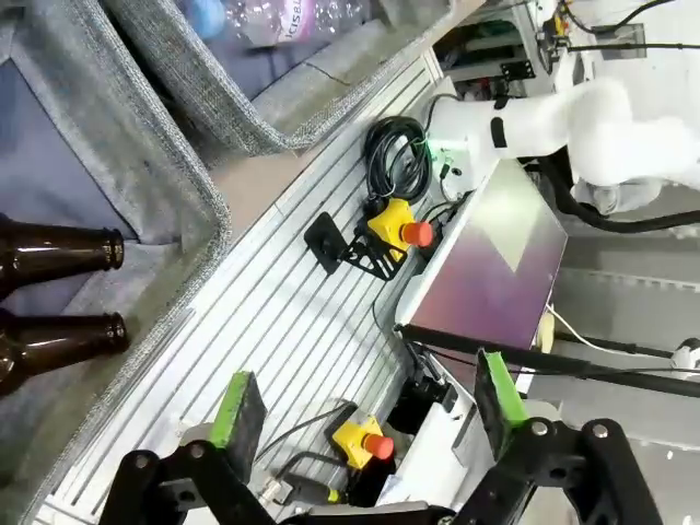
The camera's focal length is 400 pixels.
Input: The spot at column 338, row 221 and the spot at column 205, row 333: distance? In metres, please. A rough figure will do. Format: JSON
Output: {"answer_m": 0.27}
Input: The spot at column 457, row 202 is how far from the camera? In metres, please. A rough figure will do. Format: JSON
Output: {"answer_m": 0.80}
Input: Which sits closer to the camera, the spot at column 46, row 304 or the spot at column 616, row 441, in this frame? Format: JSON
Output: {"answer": "spot at column 616, row 441"}
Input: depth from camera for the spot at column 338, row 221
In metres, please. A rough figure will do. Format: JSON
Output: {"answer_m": 0.62}
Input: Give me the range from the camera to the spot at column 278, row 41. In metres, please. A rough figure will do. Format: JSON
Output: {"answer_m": 0.31}
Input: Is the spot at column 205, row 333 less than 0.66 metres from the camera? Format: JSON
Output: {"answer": true}
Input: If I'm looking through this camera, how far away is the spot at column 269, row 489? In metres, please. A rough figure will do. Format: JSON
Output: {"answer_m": 0.53}
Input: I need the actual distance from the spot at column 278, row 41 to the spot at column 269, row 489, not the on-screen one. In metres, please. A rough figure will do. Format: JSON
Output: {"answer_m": 0.58}
